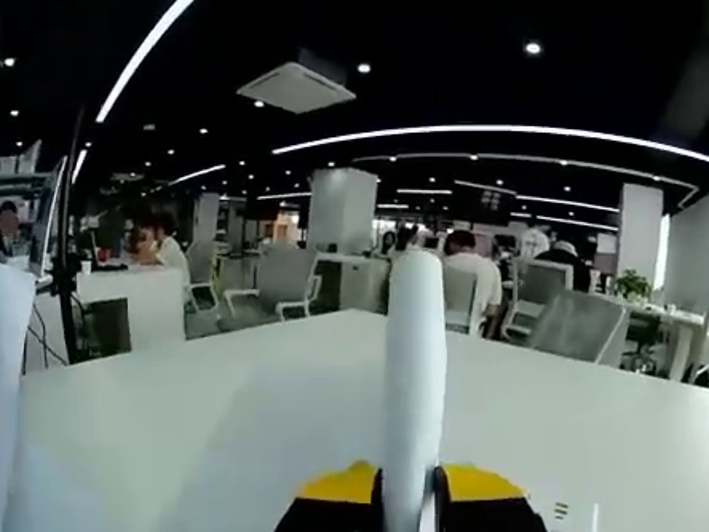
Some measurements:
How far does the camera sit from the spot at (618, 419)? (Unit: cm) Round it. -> 37 cm, roughly.
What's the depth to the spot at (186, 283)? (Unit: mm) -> 2217 mm from the camera.
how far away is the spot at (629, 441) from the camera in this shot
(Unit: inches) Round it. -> 12 in from the camera.
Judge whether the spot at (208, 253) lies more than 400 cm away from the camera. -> No
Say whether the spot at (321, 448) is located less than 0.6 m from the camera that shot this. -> Yes
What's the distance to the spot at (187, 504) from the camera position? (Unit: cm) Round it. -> Approximately 22 cm.
